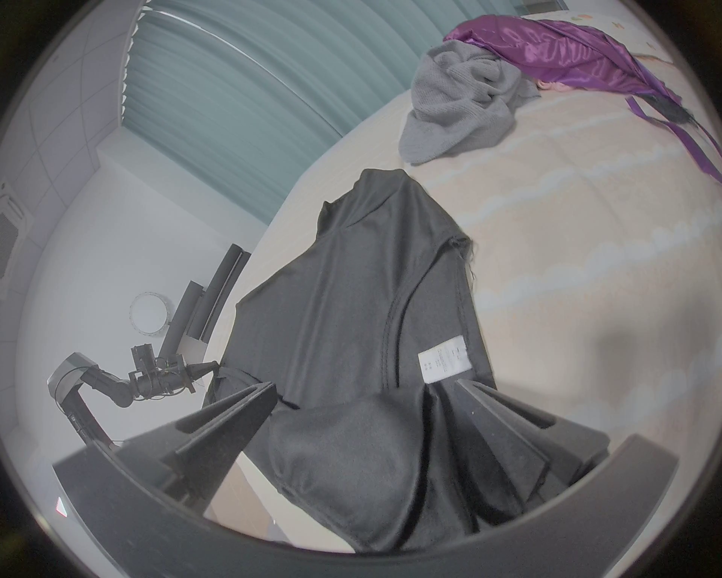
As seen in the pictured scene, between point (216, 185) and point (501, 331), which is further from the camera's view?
point (216, 185)

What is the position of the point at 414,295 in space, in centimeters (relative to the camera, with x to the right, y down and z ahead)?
(4.3, 0.5, 14.9)

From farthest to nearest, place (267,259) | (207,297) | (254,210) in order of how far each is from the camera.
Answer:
(254,210) → (207,297) → (267,259)

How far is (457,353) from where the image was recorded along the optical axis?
0.11 metres

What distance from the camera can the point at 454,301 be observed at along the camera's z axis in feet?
0.41

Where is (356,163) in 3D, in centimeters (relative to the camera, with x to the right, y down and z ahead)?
(-1.0, -32.6, 45.2)

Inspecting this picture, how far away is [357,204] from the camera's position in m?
0.30

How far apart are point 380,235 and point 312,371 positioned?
0.16 m

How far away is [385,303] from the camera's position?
6.39 inches

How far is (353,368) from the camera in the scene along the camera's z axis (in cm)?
15.3

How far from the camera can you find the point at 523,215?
11.2cm

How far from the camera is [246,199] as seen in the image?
197.4 centimetres

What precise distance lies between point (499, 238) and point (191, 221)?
103.76 inches

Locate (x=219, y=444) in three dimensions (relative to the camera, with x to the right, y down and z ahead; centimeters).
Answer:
(-4.9, 5.4, 4.7)

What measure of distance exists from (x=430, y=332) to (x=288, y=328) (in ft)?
0.67

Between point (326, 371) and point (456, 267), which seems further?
point (326, 371)

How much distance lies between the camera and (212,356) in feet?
1.99

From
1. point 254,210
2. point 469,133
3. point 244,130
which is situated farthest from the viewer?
point 254,210

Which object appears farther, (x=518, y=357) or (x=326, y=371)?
(x=326, y=371)

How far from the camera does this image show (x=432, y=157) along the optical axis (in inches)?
8.28

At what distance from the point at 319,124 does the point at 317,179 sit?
0.98m

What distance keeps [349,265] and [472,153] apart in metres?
0.20

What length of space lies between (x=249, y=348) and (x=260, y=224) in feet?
7.83
